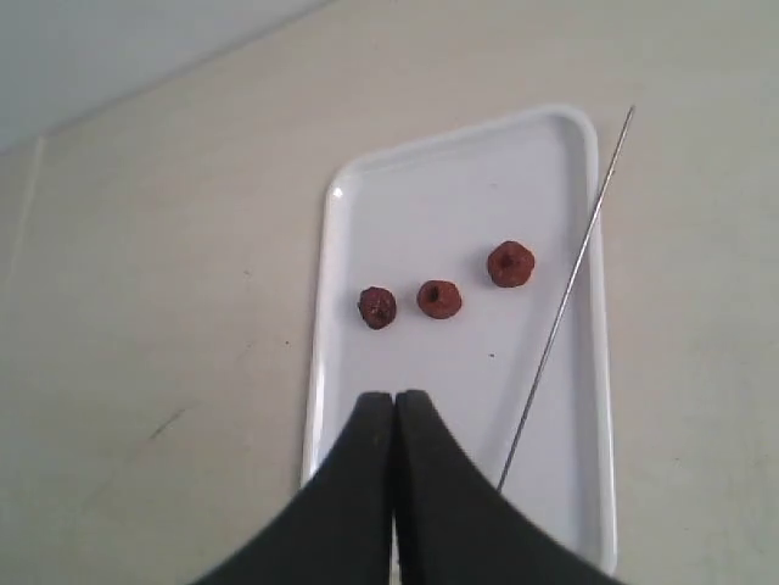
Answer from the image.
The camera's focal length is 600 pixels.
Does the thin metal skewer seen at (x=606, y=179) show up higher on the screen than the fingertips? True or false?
true

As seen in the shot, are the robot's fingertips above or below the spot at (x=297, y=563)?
above

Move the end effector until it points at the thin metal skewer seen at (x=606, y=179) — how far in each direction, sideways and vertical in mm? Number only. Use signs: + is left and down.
(-119, -6)

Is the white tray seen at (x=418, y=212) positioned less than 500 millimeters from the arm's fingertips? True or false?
true

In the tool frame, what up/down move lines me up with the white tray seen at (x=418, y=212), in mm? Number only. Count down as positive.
29

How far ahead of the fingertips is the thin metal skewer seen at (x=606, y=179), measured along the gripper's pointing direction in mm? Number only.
218

